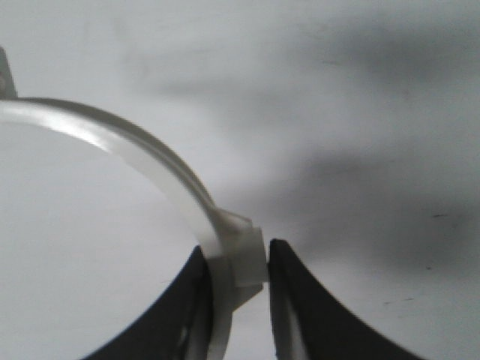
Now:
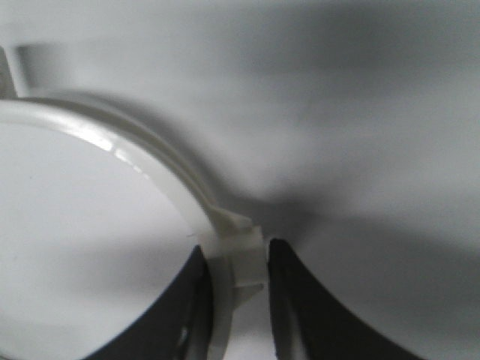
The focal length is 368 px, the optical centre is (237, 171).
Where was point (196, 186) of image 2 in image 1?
moved
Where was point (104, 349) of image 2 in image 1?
on the gripper
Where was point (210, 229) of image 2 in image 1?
moved
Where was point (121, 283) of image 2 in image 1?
out of view
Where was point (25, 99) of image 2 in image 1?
moved
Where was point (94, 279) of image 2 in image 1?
out of view
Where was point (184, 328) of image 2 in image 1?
on the gripper
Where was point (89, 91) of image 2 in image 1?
out of view
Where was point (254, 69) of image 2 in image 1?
out of view
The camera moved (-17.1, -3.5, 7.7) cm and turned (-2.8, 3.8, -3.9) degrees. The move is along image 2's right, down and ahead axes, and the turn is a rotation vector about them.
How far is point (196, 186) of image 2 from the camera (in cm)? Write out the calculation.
Match in image 1: it moved, so can't triangulate
Depth by eye ≈ 10.9 cm
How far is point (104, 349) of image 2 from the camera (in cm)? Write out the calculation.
Match in image 1: it moves with the camera, so can't triangulate
Depth by eye ≈ 6.5 cm
